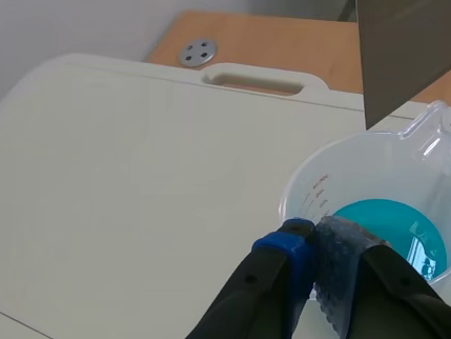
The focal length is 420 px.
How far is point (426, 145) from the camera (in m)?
0.218
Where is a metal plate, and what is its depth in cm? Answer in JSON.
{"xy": [198, 52], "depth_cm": 83.3}
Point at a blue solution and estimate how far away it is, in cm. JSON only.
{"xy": [392, 220], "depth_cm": 26.2}
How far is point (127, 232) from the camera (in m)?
0.333
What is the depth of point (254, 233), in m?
0.308
